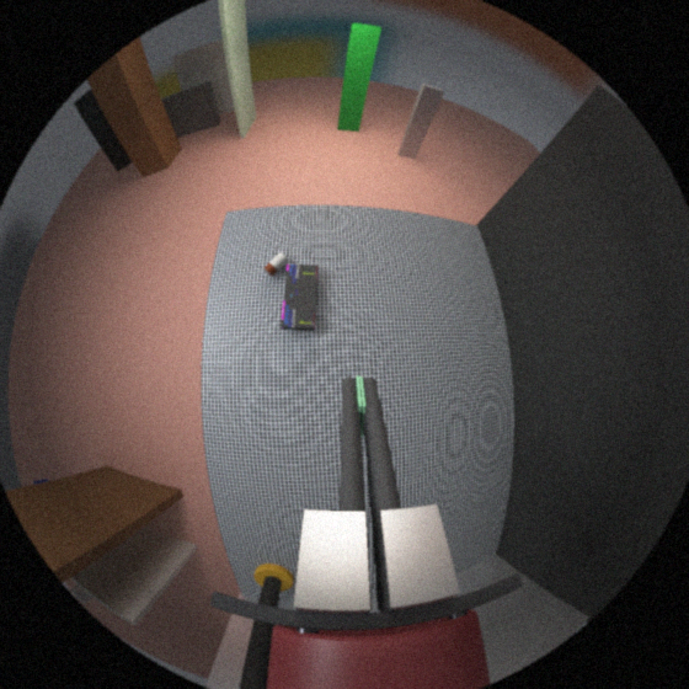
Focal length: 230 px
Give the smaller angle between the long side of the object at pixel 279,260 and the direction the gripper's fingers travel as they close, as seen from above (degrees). 51 deg
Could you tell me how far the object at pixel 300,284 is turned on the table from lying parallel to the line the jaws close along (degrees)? 90 deg
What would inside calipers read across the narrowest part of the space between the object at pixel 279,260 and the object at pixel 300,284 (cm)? 1.0cm
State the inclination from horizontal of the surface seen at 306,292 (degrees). 0 deg
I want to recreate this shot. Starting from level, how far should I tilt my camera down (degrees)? 77 deg
